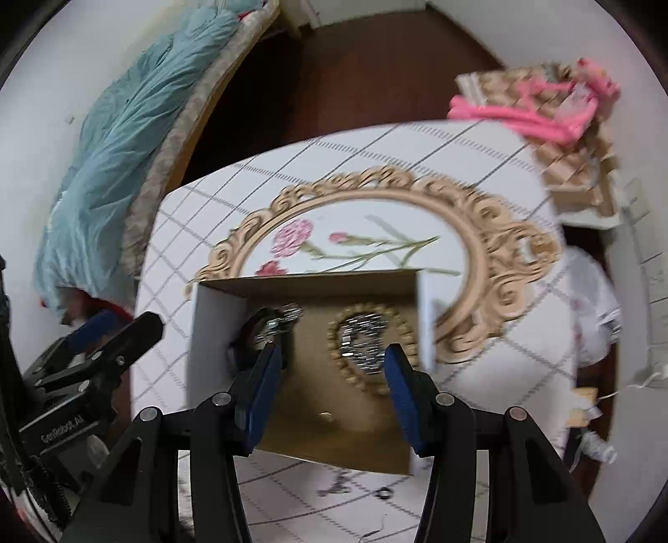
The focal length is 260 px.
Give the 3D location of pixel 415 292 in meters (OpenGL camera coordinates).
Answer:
(0.061, -0.006, -0.183)

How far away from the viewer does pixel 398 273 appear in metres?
0.144

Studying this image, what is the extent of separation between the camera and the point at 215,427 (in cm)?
6.4

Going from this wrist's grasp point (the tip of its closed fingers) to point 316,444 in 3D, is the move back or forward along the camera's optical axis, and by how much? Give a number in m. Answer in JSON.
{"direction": "forward", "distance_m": 0.029}

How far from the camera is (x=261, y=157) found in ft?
1.014

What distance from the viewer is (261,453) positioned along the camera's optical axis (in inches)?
8.37

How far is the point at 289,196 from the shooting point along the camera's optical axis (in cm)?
27.2

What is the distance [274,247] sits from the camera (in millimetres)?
263

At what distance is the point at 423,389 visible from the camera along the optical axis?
0.082 m

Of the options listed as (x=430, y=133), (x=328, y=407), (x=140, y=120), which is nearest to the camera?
(x=328, y=407)

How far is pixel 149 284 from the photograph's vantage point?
0.336 meters

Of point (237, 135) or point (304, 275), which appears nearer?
point (304, 275)

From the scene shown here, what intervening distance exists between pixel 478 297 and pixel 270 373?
0.552 ft

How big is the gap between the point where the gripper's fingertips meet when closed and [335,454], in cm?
7.3

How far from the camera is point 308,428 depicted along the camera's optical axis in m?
0.193

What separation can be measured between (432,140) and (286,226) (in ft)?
0.602

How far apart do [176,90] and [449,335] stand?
2.719 feet

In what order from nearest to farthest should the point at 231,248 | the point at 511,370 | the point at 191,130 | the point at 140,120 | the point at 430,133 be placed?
the point at 511,370
the point at 430,133
the point at 231,248
the point at 140,120
the point at 191,130

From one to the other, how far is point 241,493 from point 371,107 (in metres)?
1.162

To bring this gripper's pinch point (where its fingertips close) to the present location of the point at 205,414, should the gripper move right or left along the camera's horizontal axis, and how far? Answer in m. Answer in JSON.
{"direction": "left", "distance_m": 0.042}

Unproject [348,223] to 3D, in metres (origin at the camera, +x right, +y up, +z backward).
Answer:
(0.015, 0.057, -0.240)

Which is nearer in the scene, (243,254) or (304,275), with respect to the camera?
(304,275)

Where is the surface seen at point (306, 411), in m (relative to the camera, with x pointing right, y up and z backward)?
(-0.023, -0.113, -0.208)

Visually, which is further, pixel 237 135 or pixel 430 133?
pixel 237 135

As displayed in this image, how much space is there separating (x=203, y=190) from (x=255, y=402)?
0.359m

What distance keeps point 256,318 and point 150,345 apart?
4.63 inches

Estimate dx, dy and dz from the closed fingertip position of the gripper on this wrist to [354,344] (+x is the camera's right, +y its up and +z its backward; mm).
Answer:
(17, -13, -77)
